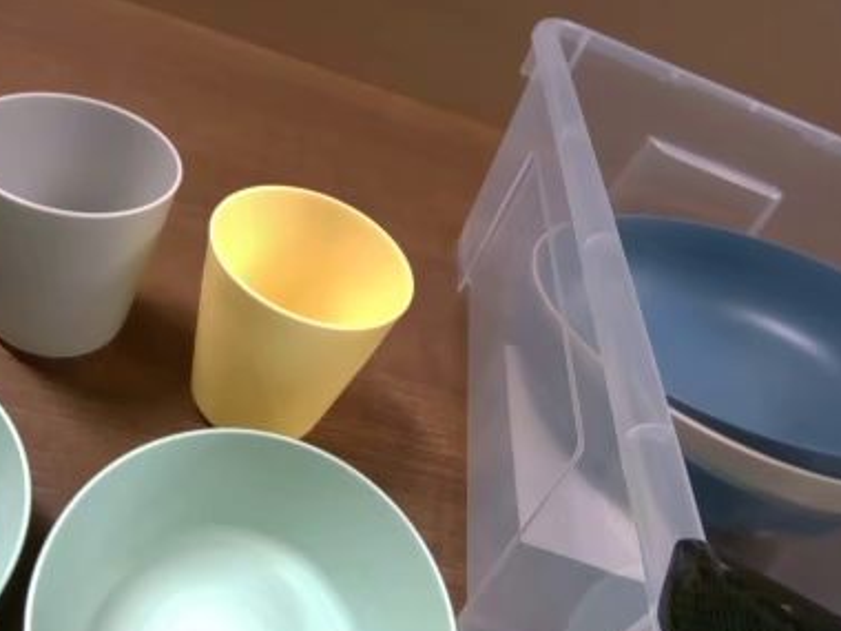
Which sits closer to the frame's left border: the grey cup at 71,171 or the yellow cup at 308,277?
the grey cup

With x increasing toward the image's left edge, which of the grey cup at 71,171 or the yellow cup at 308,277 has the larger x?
the grey cup

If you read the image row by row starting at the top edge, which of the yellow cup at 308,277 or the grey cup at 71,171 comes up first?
the grey cup

